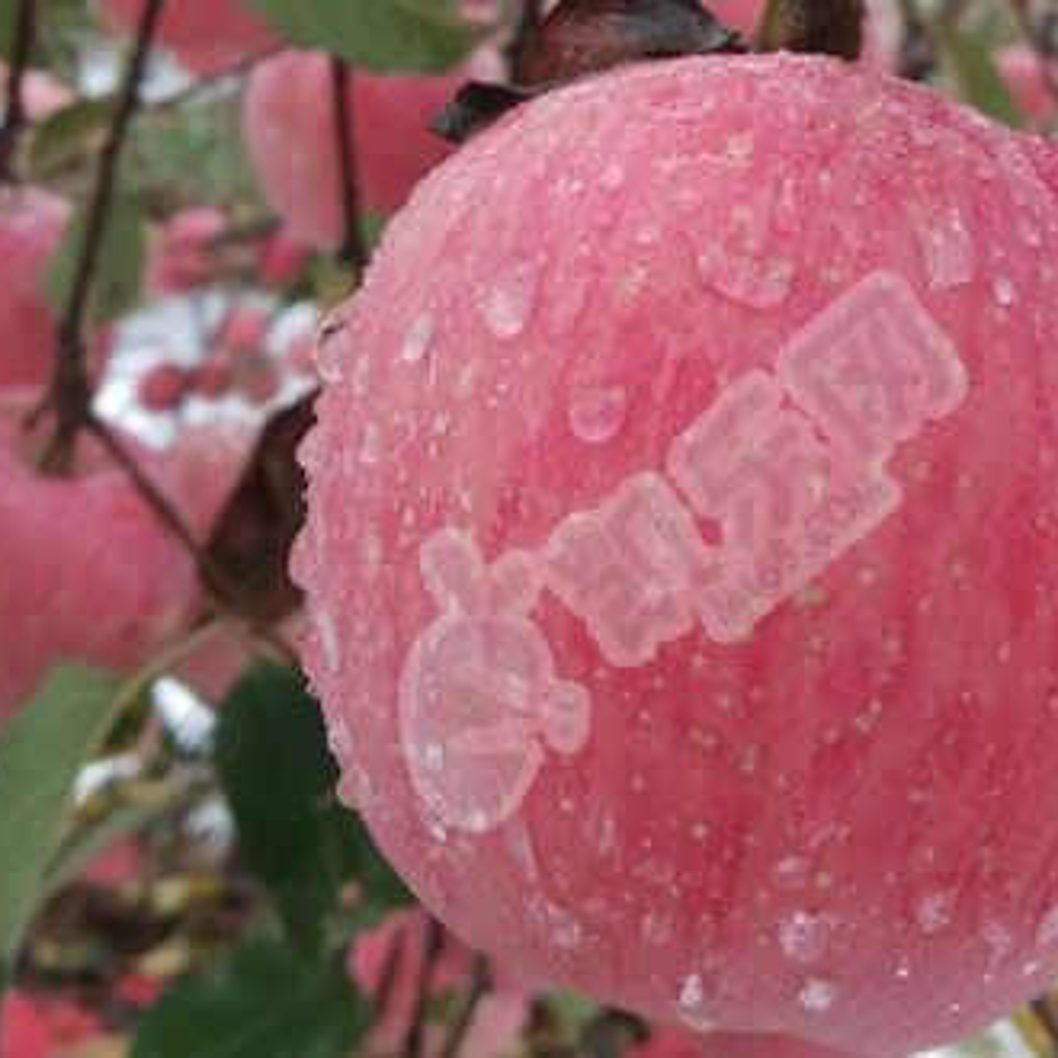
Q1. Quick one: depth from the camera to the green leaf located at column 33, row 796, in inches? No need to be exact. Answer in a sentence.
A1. Looking through the camera, the green leaf located at column 33, row 796 is about 23 inches away.

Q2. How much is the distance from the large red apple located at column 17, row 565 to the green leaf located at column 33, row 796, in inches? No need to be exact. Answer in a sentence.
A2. The 3D distance between the large red apple located at column 17, row 565 and the green leaf located at column 33, row 796 comes to 4 inches.

